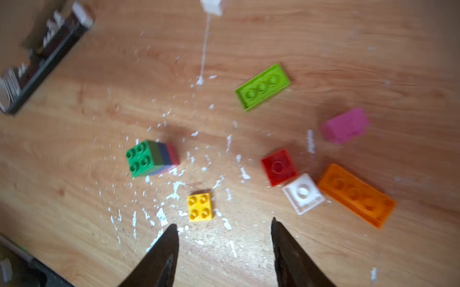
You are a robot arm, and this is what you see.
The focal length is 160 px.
If you read the image row by row starting at the top edge, which of the lime brick @ [262, 85] or the yellow brick @ [200, 207] comes up first?
The lime brick.
If the image centre were the origin and the x-axis pointed right, would the green brick @ [140, 158]'s x value be negative or positive?
Negative.
Suppose the green brick @ [140, 158] and the lime brick @ [262, 85] switched positions. On which side of the green brick @ [140, 158] would the lime brick @ [262, 85] then be, left or right?
Left.
